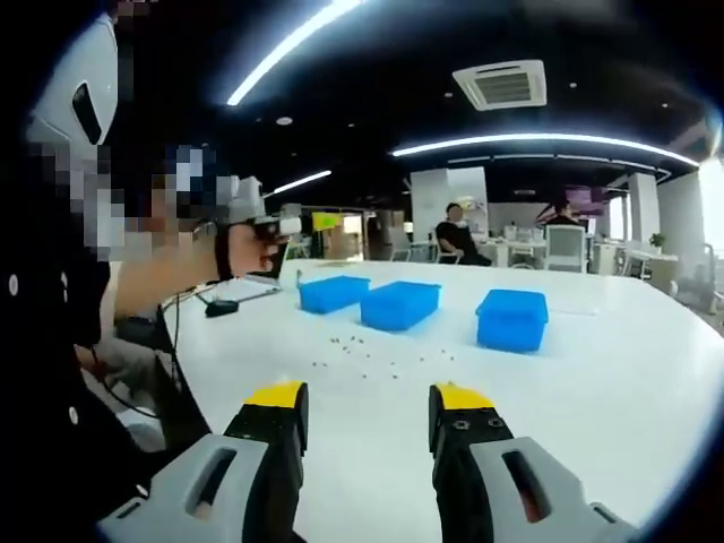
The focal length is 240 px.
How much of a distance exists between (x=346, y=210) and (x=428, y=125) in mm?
2423

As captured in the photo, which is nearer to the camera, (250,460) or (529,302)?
(250,460)

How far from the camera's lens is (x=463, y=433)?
0.066 m

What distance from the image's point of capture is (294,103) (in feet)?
7.293

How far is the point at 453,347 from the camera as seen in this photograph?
0.345 metres

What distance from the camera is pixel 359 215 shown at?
4.676 m

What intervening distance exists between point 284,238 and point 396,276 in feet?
2.151

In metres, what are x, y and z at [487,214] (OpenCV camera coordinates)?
(2.028, -1.021, 3.599)

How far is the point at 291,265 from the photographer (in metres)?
1.475

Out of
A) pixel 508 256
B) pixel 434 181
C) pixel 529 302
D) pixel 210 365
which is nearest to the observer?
pixel 210 365

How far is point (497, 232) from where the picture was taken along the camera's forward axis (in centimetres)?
439.8

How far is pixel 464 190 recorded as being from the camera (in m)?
3.778

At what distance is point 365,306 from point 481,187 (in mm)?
4014

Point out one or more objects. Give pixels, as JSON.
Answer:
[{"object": "white table", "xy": [588, 373]}]

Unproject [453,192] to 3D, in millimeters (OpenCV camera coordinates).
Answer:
(1538, -1465, 3915)

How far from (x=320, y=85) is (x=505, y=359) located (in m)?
2.795

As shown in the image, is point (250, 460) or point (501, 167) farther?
point (501, 167)

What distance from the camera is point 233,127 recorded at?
2.444 metres
